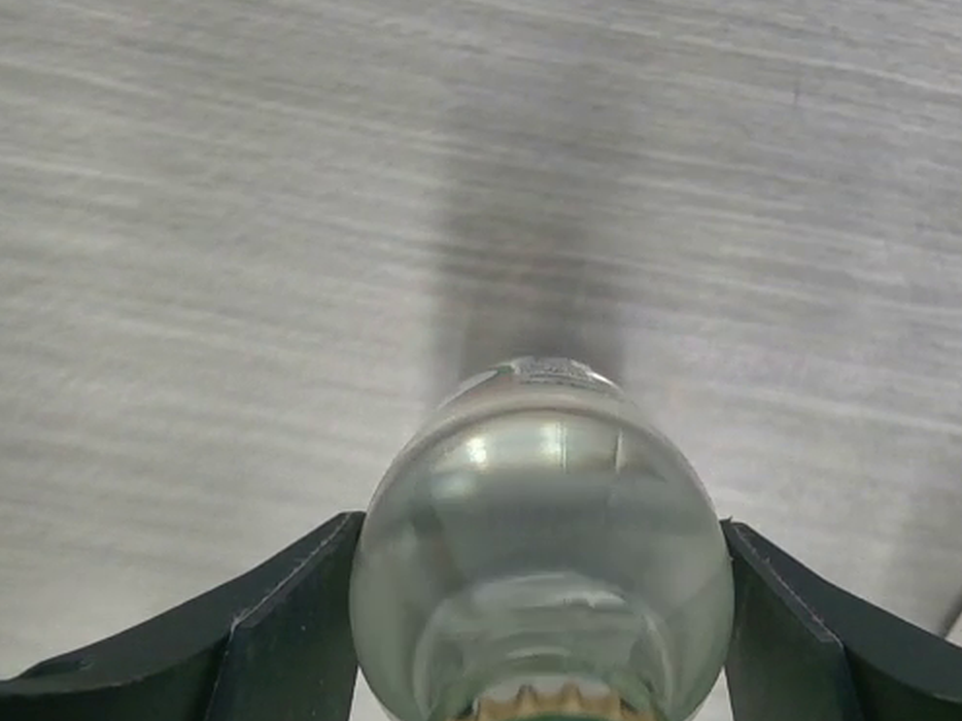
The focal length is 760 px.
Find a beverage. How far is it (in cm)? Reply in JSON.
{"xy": [541, 597], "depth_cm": 9.5}
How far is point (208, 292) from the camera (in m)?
0.23
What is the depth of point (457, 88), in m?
0.22
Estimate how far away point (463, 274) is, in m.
0.23
